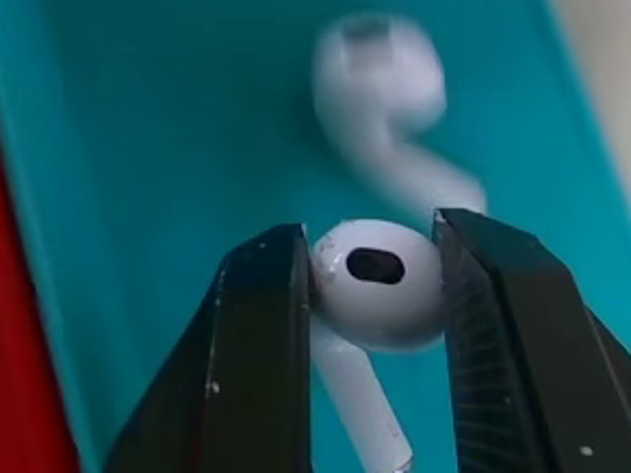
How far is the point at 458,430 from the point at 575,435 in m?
0.026

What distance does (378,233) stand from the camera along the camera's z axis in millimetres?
103

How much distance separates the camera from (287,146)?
5.25 inches

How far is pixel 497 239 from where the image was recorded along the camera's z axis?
8.5 centimetres

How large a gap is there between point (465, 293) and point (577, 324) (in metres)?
0.015

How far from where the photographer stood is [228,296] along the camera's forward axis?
77 mm

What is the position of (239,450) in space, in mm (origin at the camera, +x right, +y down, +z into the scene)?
(-5, 15, 62)

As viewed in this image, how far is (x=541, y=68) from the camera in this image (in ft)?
0.448

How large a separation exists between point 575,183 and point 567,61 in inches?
0.81

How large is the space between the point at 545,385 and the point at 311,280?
0.036 m

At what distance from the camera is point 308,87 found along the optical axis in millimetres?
136

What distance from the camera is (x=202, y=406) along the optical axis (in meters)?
0.065

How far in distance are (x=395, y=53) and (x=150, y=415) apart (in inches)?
2.81

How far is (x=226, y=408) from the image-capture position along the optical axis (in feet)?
0.213

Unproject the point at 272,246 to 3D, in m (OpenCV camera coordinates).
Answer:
(-0.004, 0.001, 0.088)

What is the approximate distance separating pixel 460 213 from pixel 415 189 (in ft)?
0.097

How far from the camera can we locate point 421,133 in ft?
0.437

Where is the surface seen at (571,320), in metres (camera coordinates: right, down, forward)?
(0.021, 0.007, 0.071)
